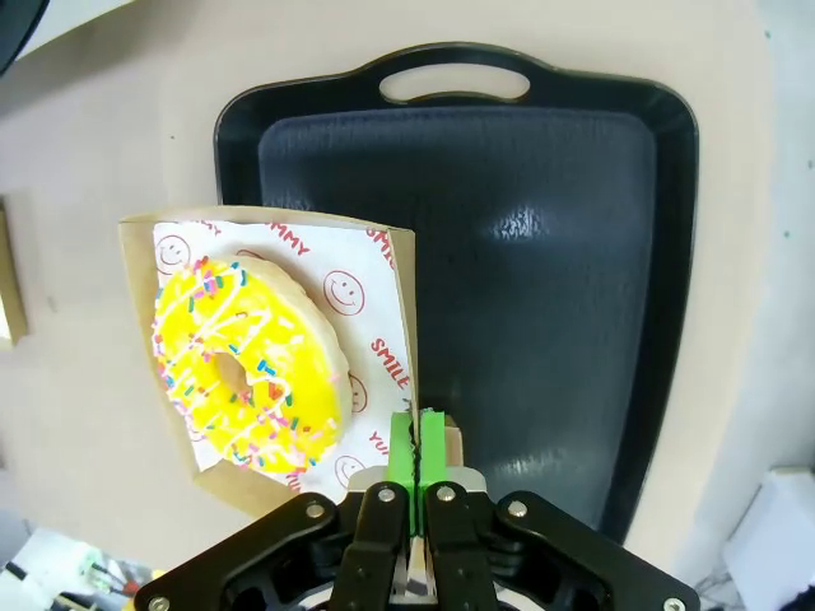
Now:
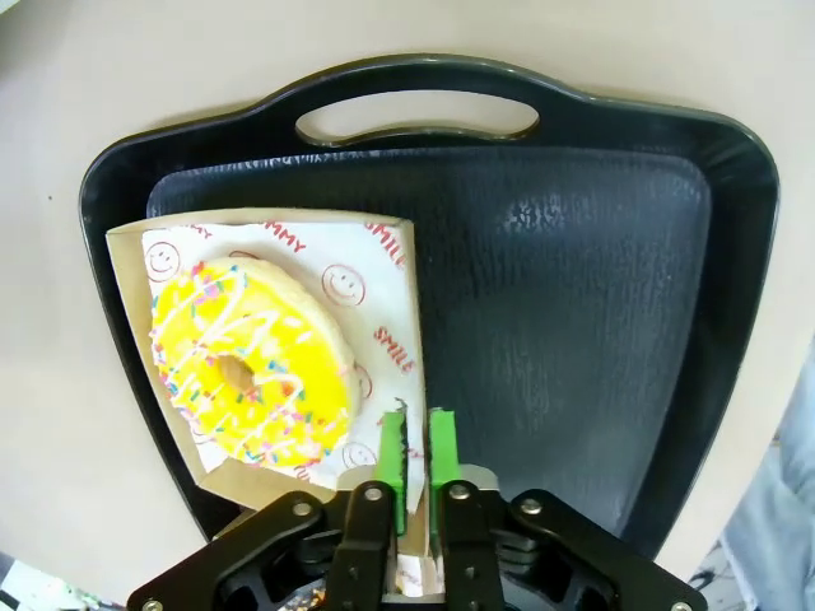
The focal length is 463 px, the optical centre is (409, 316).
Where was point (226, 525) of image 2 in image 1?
hidden
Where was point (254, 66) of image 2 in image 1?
[345, 54]
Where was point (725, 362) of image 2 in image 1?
[685, 265]
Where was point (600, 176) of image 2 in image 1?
[576, 128]
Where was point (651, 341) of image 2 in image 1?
[627, 254]
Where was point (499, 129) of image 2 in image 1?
[505, 94]
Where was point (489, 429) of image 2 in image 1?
[506, 328]
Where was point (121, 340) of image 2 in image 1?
hidden
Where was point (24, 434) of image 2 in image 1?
[89, 366]
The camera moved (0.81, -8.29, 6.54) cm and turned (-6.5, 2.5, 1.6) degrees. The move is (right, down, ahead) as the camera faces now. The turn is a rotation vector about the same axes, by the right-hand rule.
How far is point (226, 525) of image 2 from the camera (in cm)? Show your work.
Match in image 1: hidden, so can't triangulate
Depth by eye ≈ 25.8 cm
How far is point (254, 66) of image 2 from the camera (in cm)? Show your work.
Match in image 1: (345, 54)
Lens distortion: too large to triangulate
Depth by eye ≈ 15.7 cm
